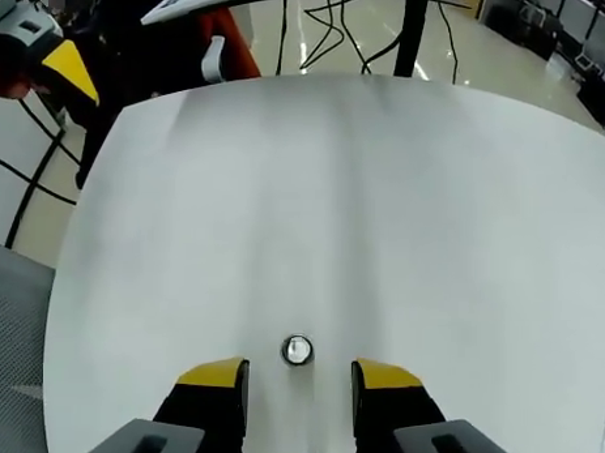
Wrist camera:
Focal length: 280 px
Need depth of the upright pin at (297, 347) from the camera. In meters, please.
0.161 meters

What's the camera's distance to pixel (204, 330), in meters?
0.168 meters

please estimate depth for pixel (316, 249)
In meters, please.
0.195 meters

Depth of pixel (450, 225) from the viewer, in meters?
0.203 meters

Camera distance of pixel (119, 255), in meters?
0.197 meters

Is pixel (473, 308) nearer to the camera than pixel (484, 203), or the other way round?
Pixel (473, 308)

